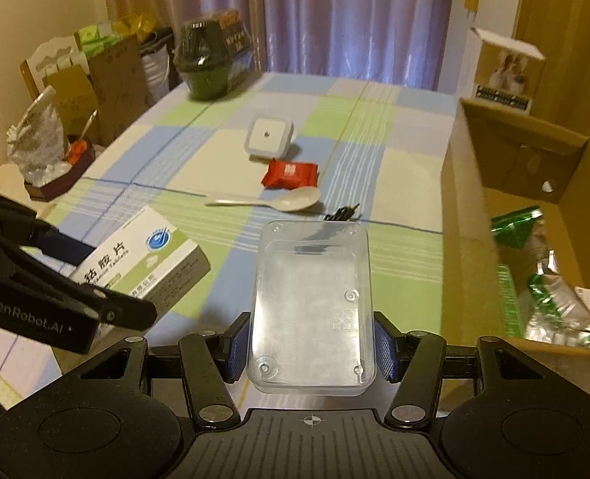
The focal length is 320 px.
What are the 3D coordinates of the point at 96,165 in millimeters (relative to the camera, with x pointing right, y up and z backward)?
(-361, 134, -508)

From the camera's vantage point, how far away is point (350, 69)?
1.451 m

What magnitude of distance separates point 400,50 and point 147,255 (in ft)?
5.022

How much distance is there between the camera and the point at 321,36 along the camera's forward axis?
1354mm

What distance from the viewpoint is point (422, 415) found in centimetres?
5.6

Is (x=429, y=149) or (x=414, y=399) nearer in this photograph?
(x=414, y=399)

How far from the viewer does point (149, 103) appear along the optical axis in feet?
4.560

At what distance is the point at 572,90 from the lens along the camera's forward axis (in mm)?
511

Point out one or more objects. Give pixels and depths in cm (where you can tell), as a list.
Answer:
- open brown cardboard box (528,183): 38.8 cm
- clear rectangular plastic tub (313,302)

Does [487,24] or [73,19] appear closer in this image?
[487,24]

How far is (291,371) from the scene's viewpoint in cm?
11.5

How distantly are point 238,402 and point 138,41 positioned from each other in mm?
1546

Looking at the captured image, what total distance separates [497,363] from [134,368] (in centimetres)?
9.2

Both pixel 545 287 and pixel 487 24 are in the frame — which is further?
pixel 487 24

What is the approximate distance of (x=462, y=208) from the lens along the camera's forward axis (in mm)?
279

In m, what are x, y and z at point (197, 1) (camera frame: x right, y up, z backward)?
(-0.497, 1.173, -1.264)

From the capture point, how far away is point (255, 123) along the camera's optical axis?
0.470 m

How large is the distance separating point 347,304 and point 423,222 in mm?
294
